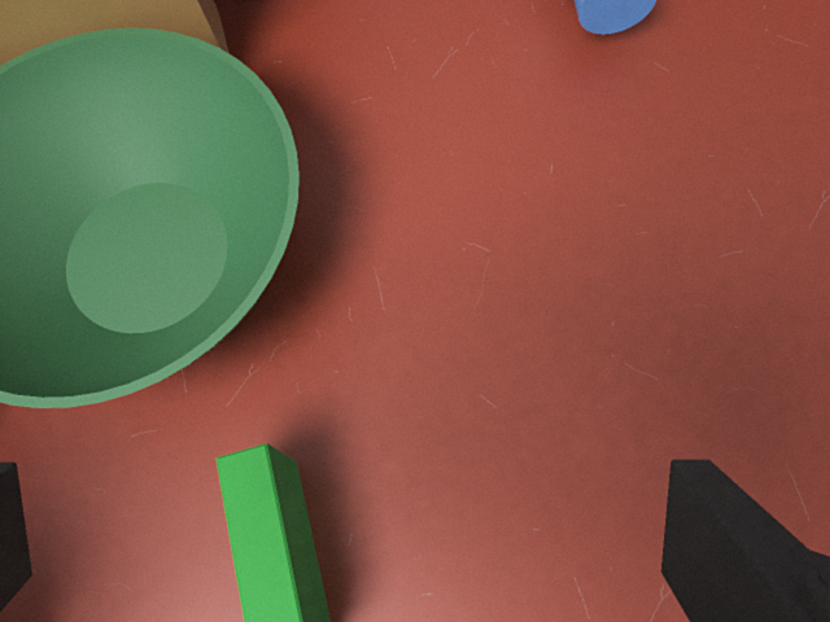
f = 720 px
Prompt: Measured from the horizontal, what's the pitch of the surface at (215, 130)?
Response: 50 degrees

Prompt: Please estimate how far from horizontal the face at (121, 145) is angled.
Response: 47 degrees

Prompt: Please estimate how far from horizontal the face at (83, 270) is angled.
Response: 0 degrees

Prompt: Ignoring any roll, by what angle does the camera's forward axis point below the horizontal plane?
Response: 69 degrees

